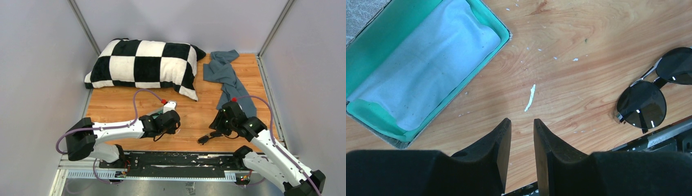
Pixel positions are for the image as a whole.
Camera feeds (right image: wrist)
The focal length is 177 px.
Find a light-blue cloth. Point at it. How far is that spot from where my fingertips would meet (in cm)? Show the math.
Where the fingertips would meet: at (521, 122), depth: about 14.9 cm
Light-blue cloth: at (427, 61), depth: about 17.1 cm
Ahead = object depth - fingertip depth = 17.1 - 14.9 = 2.2 cm
Right of the fingertips: about -9.2 cm
Down from the fingertips: about -5.6 cm
Distance = sqrt(ahead^2 + right^2 + down^2) = sqrt(2.2^2 + (-9.2)^2 + (-5.6)^2) = 11.0 cm
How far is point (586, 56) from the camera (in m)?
0.214
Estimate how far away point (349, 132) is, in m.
0.175
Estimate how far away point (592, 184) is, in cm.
3.4
